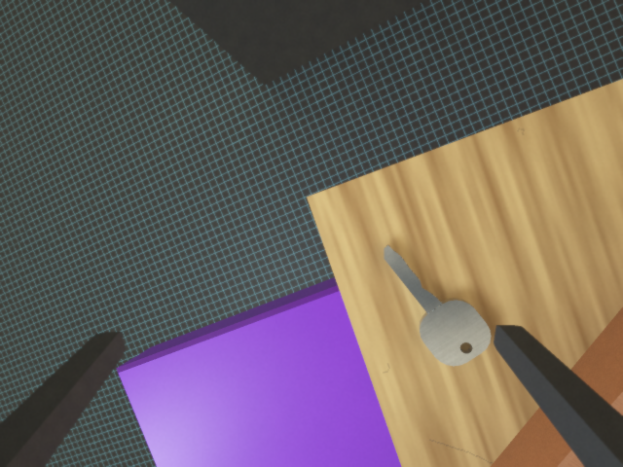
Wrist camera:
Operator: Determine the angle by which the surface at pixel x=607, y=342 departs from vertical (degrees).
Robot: 0
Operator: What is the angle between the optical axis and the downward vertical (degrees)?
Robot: 13
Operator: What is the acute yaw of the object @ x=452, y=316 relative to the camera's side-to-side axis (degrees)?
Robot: 51
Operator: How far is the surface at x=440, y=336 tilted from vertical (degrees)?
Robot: 90
